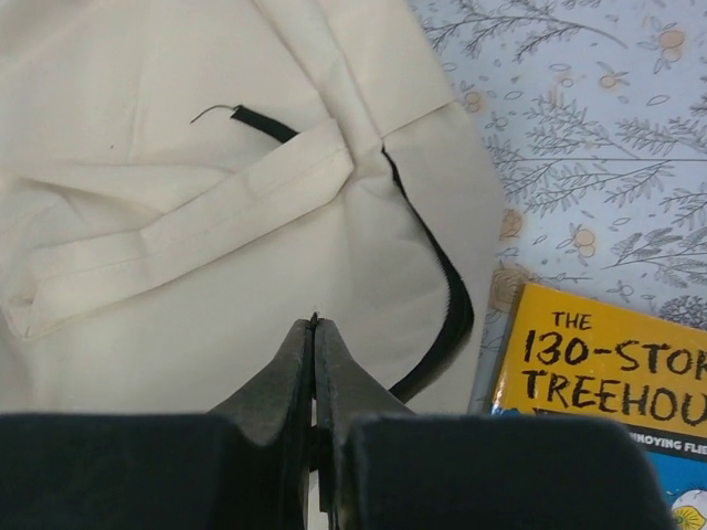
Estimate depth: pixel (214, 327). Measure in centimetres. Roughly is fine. Pixel (214, 327) lies at roughly 25 cm from the camera.
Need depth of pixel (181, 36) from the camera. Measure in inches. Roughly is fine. Seen from the camera, pixel (181, 36) lies at a depth of 11 in.
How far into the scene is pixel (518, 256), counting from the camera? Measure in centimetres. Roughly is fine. Looking through the camera, pixel (518, 256) is about 29 cm away.
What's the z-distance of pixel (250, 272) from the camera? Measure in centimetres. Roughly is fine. The camera sees pixel (250, 272) at a depth of 26 cm.
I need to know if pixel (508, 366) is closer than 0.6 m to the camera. Yes
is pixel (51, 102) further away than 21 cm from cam Yes
